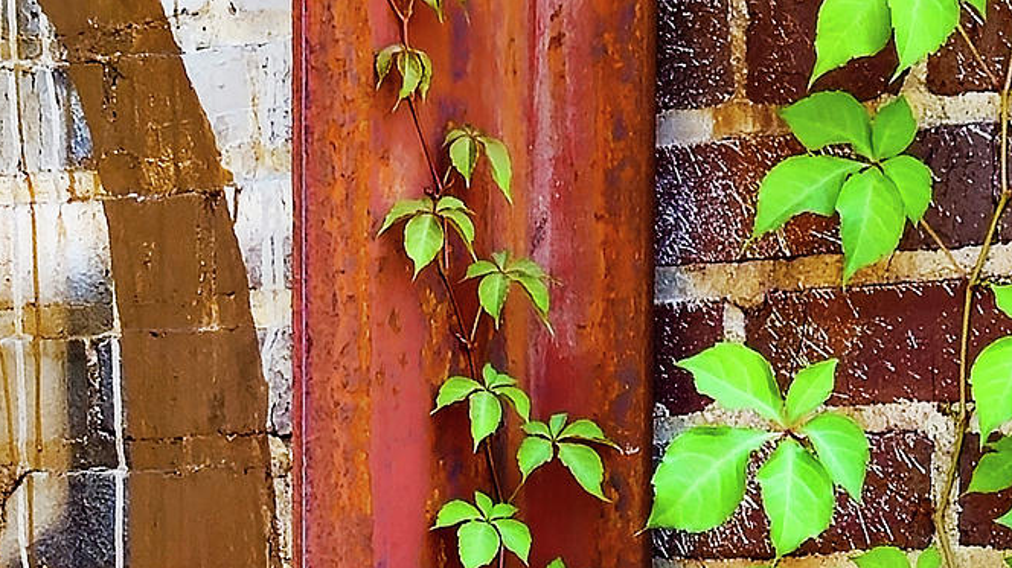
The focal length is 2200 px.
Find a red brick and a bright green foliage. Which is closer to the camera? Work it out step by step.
Red brick: at (849, 523), depth ≈ 141.9 cm
Bright green foliage: at (785, 469), depth ≈ 121.2 cm
Compare the depths: 121.2 < 141.9
Closer: bright green foliage
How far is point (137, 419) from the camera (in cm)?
141.7
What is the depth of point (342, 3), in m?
1.24
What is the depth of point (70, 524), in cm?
144.1
